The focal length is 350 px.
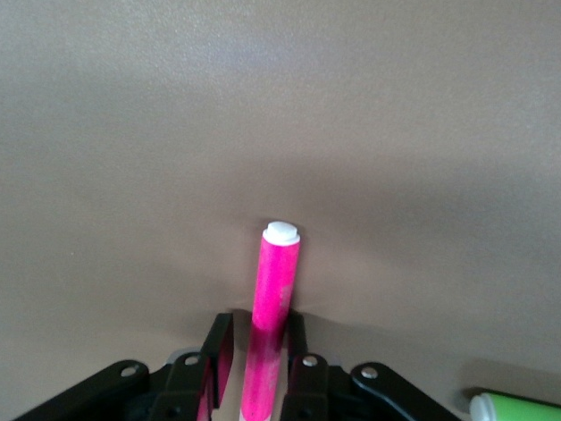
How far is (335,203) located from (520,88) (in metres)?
0.078

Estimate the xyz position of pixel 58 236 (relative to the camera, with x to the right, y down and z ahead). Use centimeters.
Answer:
(-10.5, 1.2, 16.3)

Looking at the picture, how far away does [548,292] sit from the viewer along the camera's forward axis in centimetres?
14.0

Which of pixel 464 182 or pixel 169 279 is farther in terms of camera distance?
pixel 169 279

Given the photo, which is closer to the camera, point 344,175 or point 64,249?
point 344,175

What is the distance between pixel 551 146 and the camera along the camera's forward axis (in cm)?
12.6

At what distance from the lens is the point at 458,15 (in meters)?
0.119

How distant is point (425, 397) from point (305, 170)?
8.7cm

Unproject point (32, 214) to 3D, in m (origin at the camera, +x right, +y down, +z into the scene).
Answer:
(-0.116, 0.002, 0.162)

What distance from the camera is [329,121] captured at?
134 mm

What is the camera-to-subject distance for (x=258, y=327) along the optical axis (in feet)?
0.493

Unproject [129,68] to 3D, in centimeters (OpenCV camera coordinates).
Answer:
(-6.1, -5.7, 13.8)

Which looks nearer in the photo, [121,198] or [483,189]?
[483,189]

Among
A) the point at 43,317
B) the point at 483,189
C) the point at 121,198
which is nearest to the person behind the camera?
the point at 483,189

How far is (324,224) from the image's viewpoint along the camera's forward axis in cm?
14.5

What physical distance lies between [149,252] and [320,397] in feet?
0.333

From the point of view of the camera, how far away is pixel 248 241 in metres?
0.151

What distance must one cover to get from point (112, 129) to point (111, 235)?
0.048 metres

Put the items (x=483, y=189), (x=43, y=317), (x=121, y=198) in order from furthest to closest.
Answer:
1. (x=43, y=317)
2. (x=121, y=198)
3. (x=483, y=189)

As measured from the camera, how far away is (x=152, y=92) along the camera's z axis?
140mm

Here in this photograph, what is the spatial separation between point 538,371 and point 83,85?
0.230m

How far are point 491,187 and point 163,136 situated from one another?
13.3 cm

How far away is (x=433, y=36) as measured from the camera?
0.121 m
